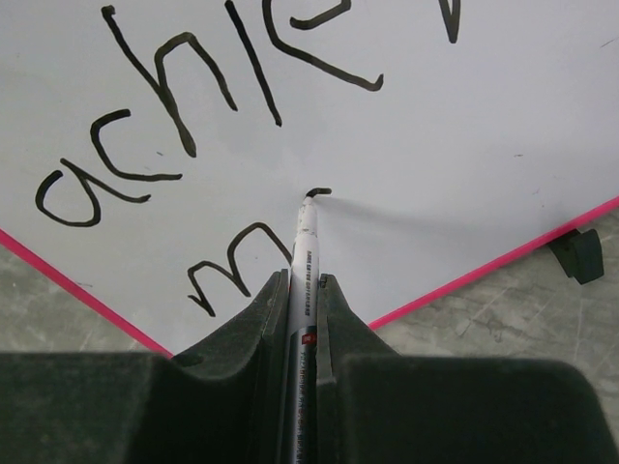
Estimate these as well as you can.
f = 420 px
1. Tell me the distance from the viewpoint to the surface at (234, 90). A rough figure will do.
160 mm
2. Say the depth of the surface at (396, 290). A rough figure will do.
228 mm
3. What is the distance between the camera and the surface at (447, 292)? A rough figure will do.
232 mm
4. So how far is the surface at (563, 61) from the surface at (234, 90)? A rough figure will do.
132 mm
